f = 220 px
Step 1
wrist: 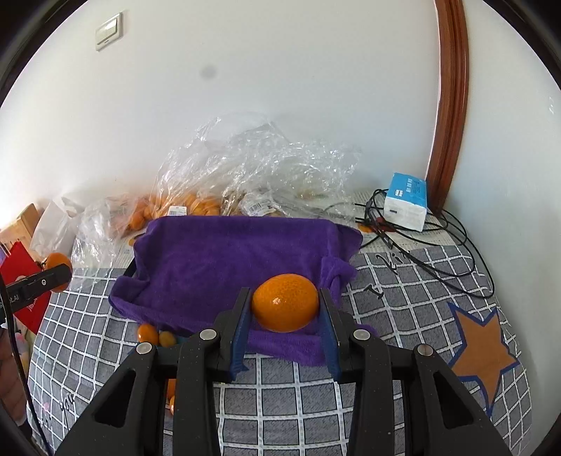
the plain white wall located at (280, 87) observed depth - 36.1 cm
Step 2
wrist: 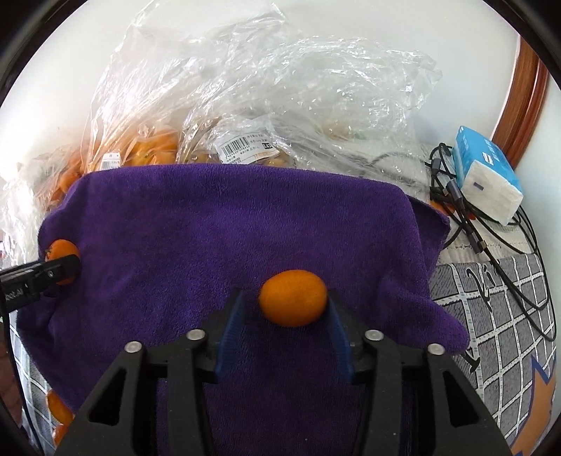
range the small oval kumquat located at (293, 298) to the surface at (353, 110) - 19.9 cm
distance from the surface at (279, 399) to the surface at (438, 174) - 28.2 cm
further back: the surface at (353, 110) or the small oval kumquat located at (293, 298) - the surface at (353, 110)
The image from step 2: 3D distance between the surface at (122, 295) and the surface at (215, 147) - 14.6 cm
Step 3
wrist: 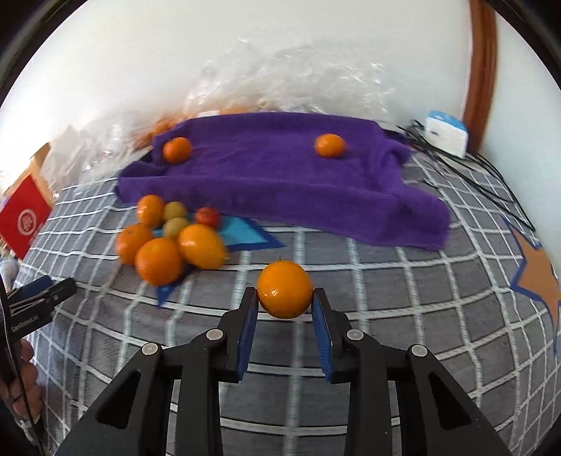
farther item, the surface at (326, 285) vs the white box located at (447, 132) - the white box located at (447, 132)
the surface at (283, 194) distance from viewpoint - 17.2 cm
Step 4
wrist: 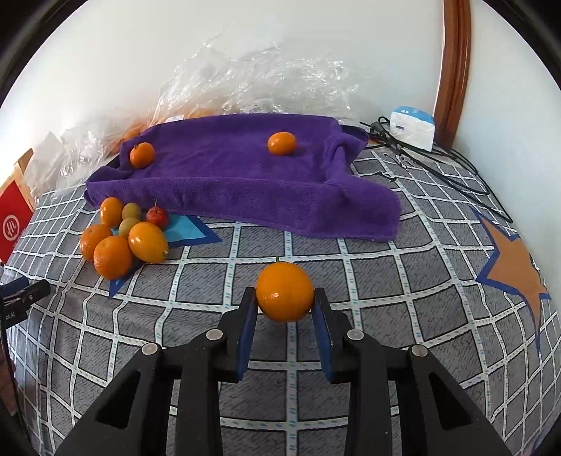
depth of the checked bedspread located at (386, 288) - 13.9 cm
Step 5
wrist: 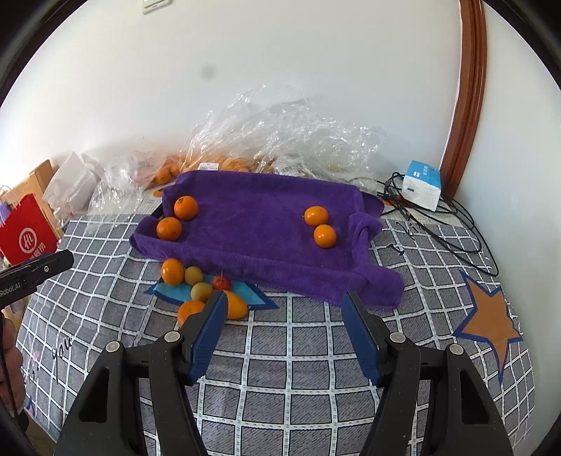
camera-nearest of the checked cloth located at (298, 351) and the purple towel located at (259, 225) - the checked cloth
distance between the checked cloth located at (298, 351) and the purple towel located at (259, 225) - 19.8 cm
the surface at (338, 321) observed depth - 22.4 cm
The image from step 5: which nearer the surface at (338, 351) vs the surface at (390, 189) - the surface at (338, 351)
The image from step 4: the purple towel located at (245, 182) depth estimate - 16.8 cm
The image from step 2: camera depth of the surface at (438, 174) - 21.1 cm
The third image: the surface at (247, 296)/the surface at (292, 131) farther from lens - the surface at (292, 131)
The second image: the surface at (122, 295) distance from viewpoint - 12.6 cm
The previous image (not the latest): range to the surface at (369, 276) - 14.6 cm
